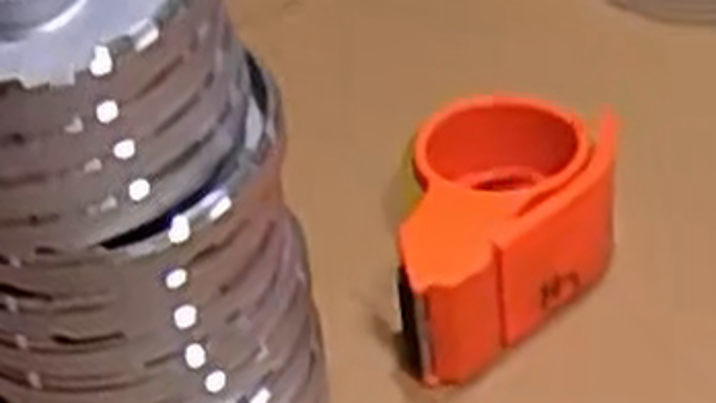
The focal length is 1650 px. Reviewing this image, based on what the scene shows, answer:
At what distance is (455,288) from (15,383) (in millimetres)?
179

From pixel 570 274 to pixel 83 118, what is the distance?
0.814 feet

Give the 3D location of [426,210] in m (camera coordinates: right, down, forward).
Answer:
(0.029, 0.004, 0.689)

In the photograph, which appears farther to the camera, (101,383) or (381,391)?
(381,391)

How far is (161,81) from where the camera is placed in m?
0.561

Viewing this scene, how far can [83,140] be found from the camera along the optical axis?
54.9 cm

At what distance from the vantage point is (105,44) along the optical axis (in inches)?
21.27

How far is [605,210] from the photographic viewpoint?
71.0cm

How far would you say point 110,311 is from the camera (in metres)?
0.581

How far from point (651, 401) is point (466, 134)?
0.153 meters

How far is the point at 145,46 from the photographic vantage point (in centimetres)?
55.7

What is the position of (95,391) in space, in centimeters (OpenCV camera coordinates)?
(-9.6, 7.0, 60.1)

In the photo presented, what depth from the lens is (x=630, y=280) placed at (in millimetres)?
719

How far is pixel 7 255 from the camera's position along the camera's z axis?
56.8 cm

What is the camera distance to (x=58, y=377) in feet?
1.963

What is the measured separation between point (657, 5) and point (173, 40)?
392 mm

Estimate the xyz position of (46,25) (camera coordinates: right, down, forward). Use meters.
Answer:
(-0.105, -0.059, 0.549)

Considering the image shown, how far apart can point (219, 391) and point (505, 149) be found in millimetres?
187

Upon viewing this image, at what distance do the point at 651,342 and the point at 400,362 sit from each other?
0.106 meters
